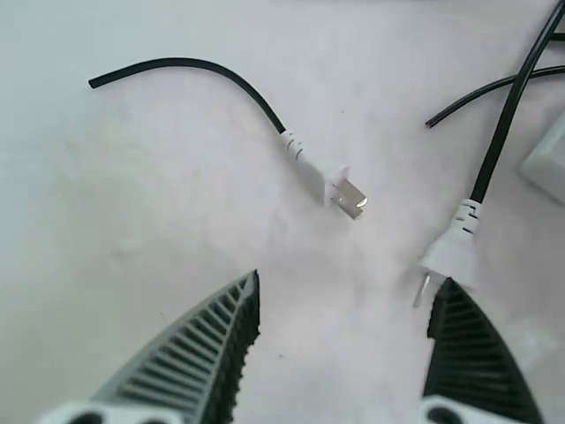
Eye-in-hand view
the white two-prong plug located at (448, 258) range from camera: 0.163 metres.
the metal-tipped connector located at (350, 199) width (real): 0.016 metres.
estimated depth of the metal-tipped connector located at (350, 199): 0.167 metres.
